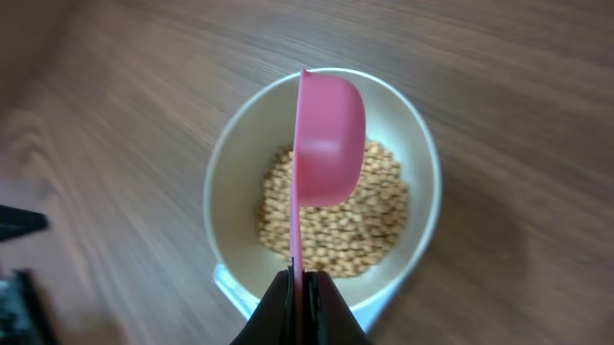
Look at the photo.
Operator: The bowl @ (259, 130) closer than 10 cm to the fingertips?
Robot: no
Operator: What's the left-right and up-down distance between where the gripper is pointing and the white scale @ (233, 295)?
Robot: left by 7.1 cm; down by 17.1 cm
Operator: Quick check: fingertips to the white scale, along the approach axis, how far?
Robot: around 15.9 cm
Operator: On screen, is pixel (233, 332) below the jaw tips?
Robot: yes
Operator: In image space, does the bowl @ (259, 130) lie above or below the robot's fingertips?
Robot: above
